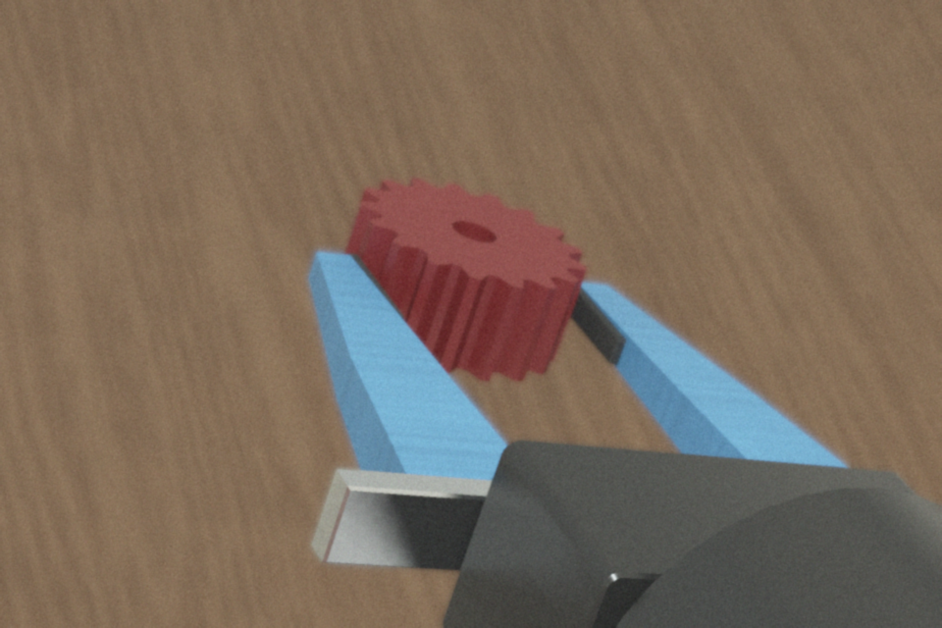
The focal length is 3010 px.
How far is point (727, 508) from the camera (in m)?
0.460
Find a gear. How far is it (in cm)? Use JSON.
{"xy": [470, 275], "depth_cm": 53.5}
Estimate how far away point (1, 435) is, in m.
2.068
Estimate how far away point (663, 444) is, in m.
2.211
